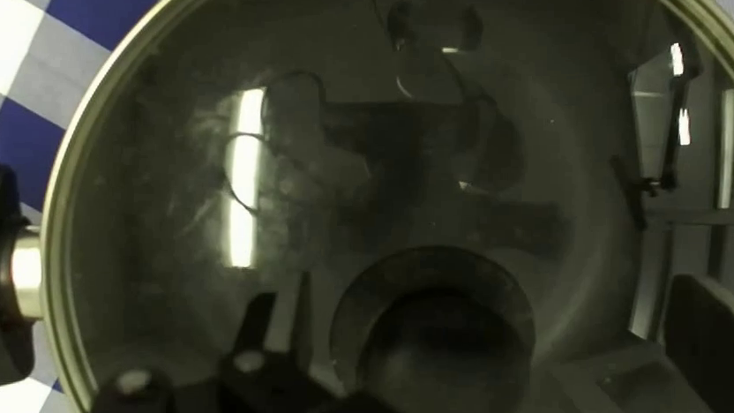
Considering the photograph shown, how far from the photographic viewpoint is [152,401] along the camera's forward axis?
102mm

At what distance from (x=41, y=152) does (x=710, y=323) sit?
287mm

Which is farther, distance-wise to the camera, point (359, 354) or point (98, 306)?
point (98, 306)

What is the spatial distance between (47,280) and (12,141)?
0.13 m

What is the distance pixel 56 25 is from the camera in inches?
11.42

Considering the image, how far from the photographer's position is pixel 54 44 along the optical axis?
0.29 m

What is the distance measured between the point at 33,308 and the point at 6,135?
11.9 centimetres

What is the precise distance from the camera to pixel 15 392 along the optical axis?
343 millimetres

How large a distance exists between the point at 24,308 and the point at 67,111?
11.5cm

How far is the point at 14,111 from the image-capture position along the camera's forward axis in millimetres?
301

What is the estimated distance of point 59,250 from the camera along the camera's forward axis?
0.21 meters

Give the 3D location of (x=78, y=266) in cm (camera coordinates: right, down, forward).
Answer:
(-9.7, 2.0, 21.6)

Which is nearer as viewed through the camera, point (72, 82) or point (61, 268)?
point (61, 268)

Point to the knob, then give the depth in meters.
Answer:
(443, 356), 0.161 meters

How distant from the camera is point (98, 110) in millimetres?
198

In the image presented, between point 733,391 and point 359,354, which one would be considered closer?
point 733,391

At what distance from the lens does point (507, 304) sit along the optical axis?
17.3 cm

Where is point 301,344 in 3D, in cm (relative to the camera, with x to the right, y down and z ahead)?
(-1.3, 2.7, 12.5)
